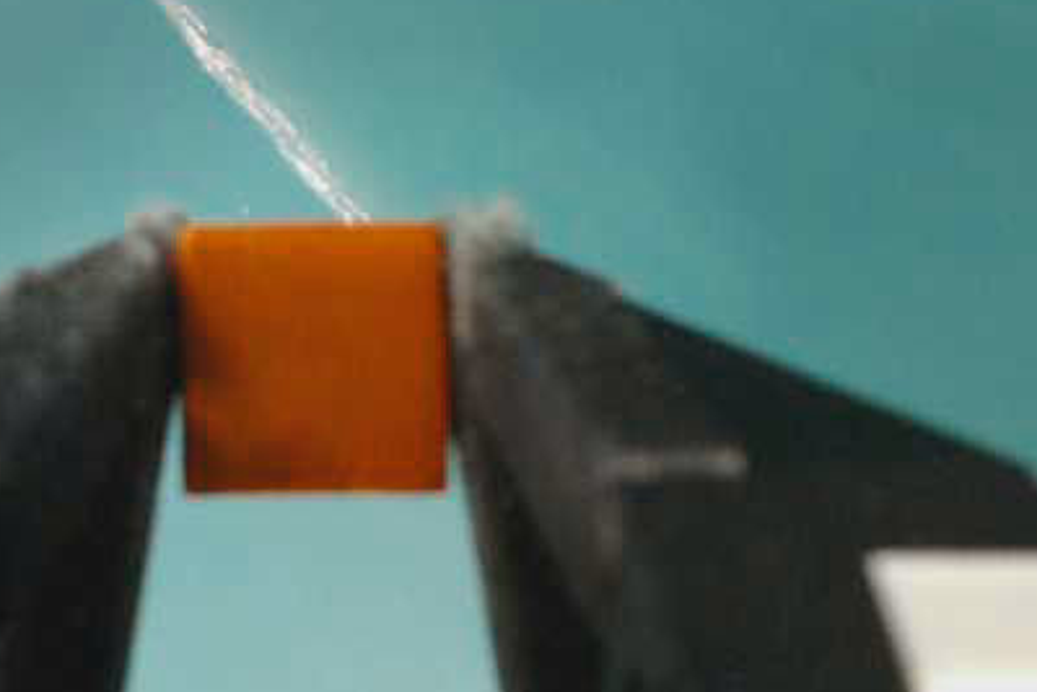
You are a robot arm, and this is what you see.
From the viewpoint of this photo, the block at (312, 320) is 15 centimetres away.
